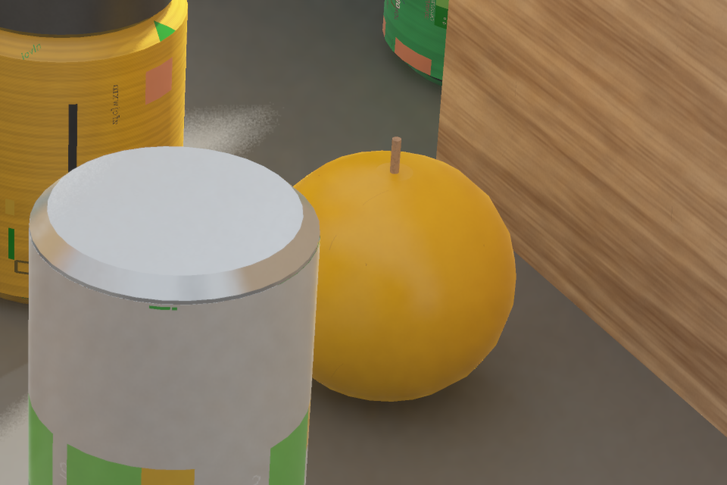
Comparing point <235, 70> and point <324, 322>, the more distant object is point <235, 70>.
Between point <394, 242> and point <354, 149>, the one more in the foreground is point <394, 242>.
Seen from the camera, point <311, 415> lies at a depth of 32.7 inches.
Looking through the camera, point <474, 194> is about 32.3 inches away.
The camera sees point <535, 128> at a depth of 34.9 inches.
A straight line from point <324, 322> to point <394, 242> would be 1.1 inches long.
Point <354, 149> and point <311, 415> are 6.0 inches apart.
